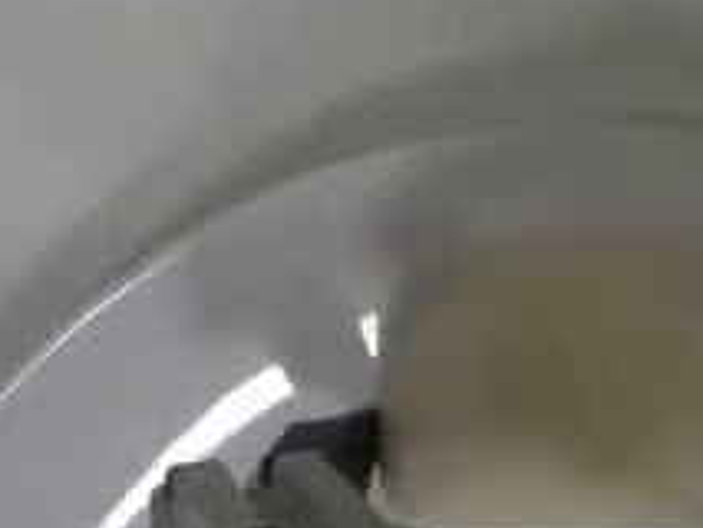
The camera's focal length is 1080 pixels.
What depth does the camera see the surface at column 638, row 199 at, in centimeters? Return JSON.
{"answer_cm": 21.6}
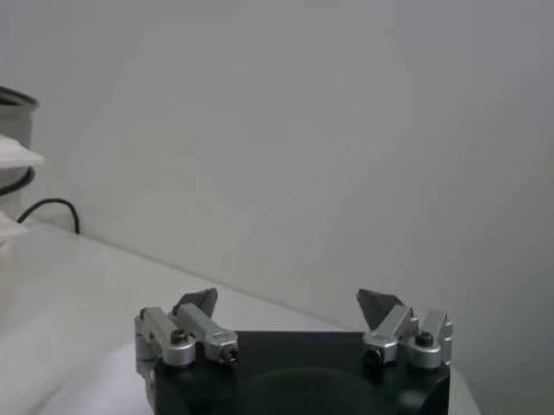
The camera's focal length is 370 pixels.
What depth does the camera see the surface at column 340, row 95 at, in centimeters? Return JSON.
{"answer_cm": 48.3}
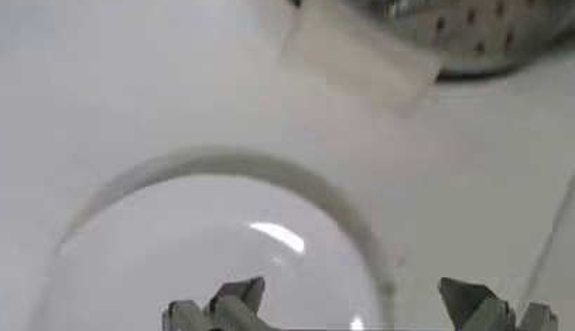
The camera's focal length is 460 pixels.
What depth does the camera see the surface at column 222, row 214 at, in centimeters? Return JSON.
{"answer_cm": 42.9}
